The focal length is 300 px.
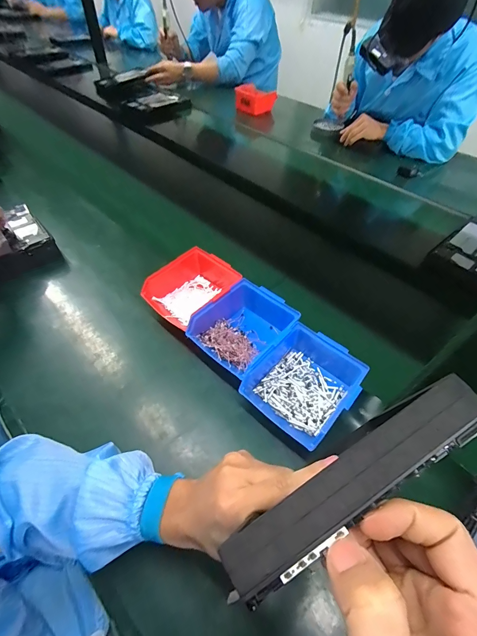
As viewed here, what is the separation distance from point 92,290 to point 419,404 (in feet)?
1.88

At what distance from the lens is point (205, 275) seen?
0.60m

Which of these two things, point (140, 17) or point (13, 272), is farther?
point (140, 17)

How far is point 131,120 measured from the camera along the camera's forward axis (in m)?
1.19

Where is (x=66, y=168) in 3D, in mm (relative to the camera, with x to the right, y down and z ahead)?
(-596, -515, 1072)

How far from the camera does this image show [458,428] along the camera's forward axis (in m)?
0.14

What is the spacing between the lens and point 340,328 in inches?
21.54

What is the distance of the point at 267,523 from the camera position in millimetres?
146

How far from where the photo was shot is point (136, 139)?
1.20m

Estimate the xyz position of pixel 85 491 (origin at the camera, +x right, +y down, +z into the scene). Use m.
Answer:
(-0.140, 0.160, 0.274)

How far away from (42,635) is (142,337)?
14.00 inches

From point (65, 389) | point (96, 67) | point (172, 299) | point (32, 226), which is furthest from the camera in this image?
point (96, 67)

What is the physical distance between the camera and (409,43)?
2.579ft

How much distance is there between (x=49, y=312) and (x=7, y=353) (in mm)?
91

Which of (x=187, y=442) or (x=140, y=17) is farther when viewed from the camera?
(x=140, y=17)

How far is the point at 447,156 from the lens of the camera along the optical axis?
37.63 inches

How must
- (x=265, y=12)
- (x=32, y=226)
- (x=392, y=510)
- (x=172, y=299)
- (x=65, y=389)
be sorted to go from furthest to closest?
(x=265, y=12) → (x=32, y=226) → (x=172, y=299) → (x=65, y=389) → (x=392, y=510)

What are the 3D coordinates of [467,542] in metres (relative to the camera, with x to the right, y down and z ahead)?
(0.107, 0.105, 0.135)

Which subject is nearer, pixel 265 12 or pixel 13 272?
pixel 13 272

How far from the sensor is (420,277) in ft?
2.16

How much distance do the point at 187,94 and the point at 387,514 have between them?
1.85 meters

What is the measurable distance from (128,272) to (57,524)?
17.52 inches

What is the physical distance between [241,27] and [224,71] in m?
0.17
